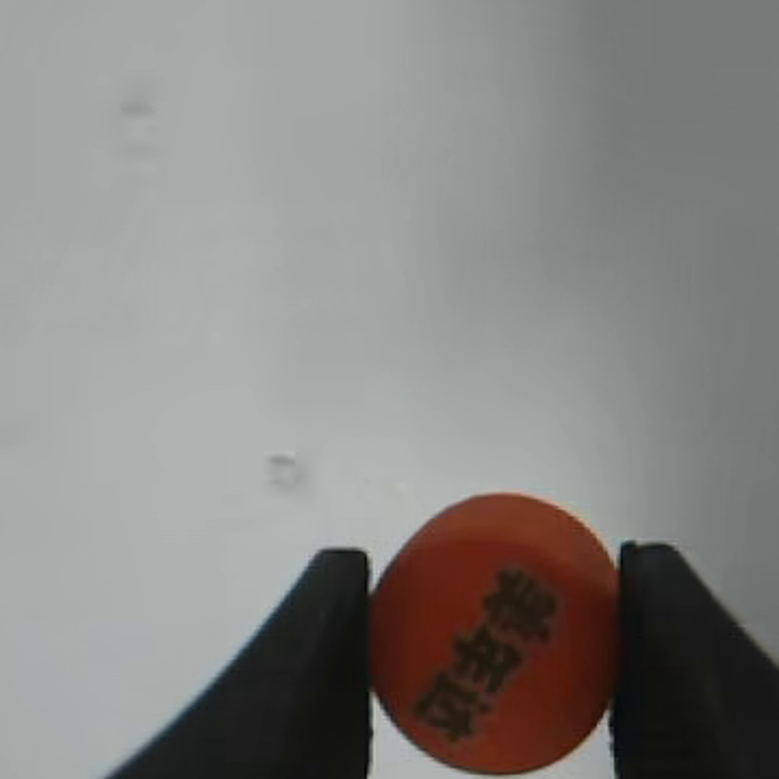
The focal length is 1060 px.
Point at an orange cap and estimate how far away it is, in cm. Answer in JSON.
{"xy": [493, 662], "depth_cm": 11.4}
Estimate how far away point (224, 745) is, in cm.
8.0
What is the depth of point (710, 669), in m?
0.090
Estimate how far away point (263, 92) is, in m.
0.224
